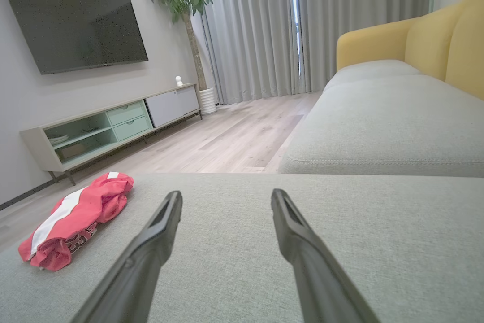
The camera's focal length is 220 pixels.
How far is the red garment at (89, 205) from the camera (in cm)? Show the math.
True size ≈ 22.4 cm
Edge pixels: (31, 264), (122, 173)
Size in the image = √((122 − 31)² + (264 − 173)²) = 129 px
Distance = focal length × true size ÷ size in the image = 220 × 22.4 ÷ 129 = 38.2 cm
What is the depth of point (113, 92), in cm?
238.4
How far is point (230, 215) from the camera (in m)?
0.322
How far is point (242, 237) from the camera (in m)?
0.273
